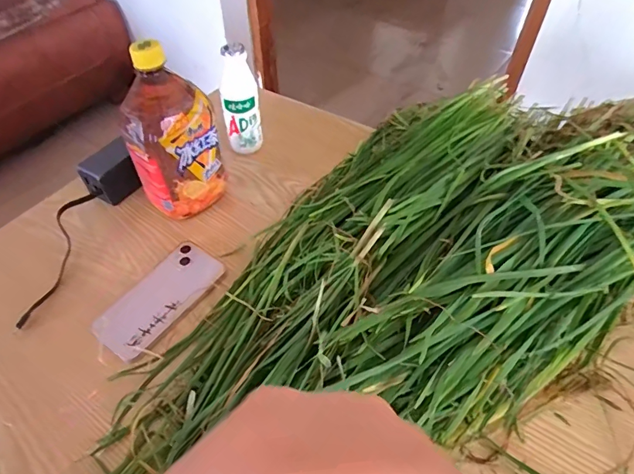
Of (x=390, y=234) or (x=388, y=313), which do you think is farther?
(x=390, y=234)

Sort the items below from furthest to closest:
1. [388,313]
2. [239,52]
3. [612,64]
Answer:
[612,64] > [239,52] > [388,313]

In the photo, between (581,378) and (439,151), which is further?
(439,151)

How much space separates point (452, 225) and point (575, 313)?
12.9 centimetres

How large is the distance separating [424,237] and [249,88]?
1.005ft

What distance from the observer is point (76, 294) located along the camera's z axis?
479 millimetres

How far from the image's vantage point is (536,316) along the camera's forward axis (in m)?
0.358

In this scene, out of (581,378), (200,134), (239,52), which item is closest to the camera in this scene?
(581,378)

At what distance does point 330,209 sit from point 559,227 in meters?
0.214

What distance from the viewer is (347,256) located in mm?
407

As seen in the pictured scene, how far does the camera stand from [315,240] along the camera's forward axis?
445 mm

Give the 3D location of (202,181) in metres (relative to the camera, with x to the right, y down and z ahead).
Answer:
(-0.140, -0.068, 0.509)

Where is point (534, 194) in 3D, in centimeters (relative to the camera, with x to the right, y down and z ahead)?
(20.9, -4.0, 42.5)

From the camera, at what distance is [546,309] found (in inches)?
14.17

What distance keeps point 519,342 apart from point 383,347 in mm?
111

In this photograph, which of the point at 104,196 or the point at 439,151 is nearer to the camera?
the point at 439,151

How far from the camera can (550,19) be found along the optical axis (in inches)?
35.95

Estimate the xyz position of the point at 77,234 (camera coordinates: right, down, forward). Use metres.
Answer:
(-0.303, -0.003, 0.512)

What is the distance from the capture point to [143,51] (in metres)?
0.414

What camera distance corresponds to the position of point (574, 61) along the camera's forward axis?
934 millimetres

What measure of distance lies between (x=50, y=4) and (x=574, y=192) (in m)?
2.096

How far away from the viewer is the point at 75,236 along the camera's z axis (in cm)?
51.1

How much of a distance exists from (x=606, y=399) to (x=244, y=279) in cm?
35.7
